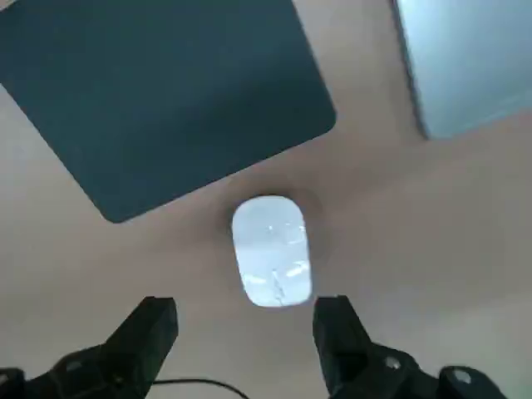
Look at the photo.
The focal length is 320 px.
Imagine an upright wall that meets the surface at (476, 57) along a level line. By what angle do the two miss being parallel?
around 89 degrees
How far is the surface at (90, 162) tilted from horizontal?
around 1 degree
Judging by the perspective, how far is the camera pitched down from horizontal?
around 65 degrees
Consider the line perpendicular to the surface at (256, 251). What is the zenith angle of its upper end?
around 1 degree
